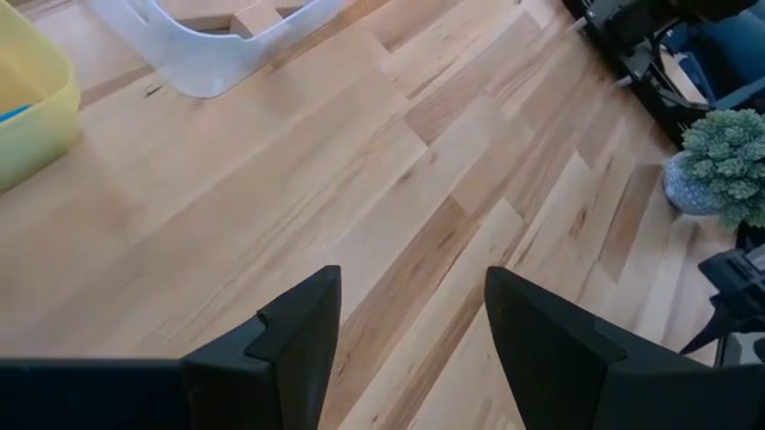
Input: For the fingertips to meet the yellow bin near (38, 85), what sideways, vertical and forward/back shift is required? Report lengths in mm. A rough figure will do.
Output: 217 to the left, 52 up, 145 forward
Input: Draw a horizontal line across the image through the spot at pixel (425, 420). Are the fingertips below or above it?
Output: above
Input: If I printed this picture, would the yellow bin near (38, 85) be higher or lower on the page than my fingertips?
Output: higher
